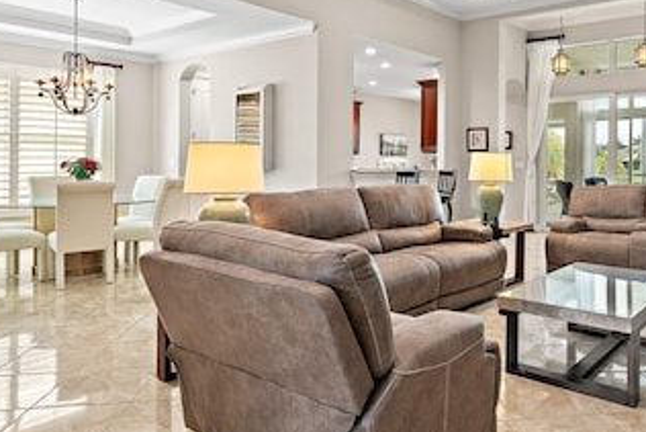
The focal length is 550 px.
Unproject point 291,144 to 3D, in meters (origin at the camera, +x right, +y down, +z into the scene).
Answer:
(-0.31, -0.85, 6.48)

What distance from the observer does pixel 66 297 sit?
5.07m

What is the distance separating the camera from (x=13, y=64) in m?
8.19

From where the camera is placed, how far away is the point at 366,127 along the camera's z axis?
1252cm

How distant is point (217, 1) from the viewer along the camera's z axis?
5.22 metres

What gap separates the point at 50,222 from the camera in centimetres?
618

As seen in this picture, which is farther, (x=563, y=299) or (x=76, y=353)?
(x=76, y=353)

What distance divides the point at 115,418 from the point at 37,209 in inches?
155

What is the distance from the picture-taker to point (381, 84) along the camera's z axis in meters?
11.4

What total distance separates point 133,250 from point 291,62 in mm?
2771

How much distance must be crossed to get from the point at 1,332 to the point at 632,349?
12.8 ft

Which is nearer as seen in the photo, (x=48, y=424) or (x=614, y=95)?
(x=48, y=424)

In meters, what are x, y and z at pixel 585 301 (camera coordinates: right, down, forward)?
(1.39, 0.46, 2.76)

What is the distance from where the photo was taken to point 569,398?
260 centimetres

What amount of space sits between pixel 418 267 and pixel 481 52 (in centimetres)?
493

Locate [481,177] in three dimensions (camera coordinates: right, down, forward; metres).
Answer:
(1.54, -0.38, 5.10)

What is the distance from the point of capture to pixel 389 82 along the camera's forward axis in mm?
11060

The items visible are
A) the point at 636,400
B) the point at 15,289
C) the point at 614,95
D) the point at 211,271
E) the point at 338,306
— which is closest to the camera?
the point at 338,306

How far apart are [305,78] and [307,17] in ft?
2.34

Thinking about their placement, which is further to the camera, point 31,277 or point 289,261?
point 31,277

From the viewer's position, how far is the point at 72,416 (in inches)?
110

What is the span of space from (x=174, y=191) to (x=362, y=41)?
271cm

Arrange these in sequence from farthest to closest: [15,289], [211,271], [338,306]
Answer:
[15,289]
[211,271]
[338,306]
